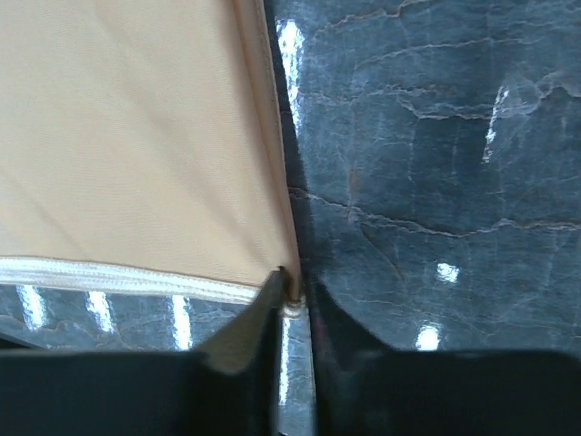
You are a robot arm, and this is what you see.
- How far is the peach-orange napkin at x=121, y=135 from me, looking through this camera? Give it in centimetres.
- 15.8 centimetres
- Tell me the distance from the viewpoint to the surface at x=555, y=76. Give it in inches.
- 4.1 inches
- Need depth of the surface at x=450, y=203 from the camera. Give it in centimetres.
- 12.8 centimetres
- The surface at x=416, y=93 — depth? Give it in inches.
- 4.6 inches
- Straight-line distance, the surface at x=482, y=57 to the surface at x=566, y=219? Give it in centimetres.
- 5.6 centimetres
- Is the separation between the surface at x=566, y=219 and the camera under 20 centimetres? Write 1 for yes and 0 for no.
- 1
